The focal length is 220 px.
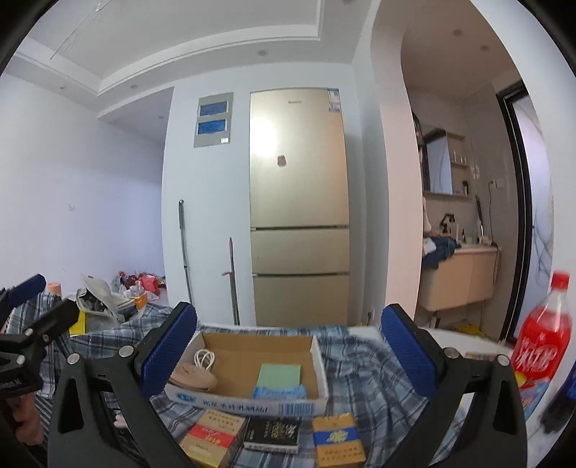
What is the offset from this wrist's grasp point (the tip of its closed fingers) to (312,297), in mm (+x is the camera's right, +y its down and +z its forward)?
(135, 268, 1029)

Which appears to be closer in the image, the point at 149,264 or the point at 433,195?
the point at 433,195

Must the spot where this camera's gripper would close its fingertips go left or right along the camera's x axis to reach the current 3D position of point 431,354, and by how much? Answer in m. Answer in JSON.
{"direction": "right", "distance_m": 0.052}

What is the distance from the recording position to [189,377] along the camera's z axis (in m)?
0.247

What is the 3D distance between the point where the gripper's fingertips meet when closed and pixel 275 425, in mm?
207

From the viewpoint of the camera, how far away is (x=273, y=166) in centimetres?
112.0

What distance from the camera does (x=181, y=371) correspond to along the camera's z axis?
0.257 m

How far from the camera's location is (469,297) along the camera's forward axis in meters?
1.171

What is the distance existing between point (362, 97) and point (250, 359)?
1824 mm

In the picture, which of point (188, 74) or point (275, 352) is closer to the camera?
point (275, 352)

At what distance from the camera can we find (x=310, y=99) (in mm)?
1070

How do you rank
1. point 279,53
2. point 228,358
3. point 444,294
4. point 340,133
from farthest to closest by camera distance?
1. point 279,53
2. point 444,294
3. point 340,133
4. point 228,358

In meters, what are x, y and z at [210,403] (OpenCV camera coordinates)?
(-0.107, 0.228, 0.233)

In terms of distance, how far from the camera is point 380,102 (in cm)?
111.1

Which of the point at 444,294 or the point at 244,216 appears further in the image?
the point at 244,216

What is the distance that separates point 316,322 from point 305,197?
0.682 metres

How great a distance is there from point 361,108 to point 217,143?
120.0 centimetres

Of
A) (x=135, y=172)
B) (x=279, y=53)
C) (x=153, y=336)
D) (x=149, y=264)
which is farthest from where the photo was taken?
(x=149, y=264)

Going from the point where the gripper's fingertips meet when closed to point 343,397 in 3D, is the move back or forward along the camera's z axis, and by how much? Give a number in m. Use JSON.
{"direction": "forward", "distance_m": 0.142}

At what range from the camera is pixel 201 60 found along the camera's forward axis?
136.8 cm

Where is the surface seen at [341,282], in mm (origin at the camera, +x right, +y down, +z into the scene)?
(291, 223, 1139)

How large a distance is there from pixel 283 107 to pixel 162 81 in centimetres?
156.9

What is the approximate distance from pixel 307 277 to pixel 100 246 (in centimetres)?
269.6

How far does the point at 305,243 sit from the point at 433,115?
1.756m

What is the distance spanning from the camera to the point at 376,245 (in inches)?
55.42

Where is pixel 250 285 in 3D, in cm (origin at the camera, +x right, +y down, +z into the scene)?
(-28.9, 35.4, 171.0)

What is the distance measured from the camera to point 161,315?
47.4 cm
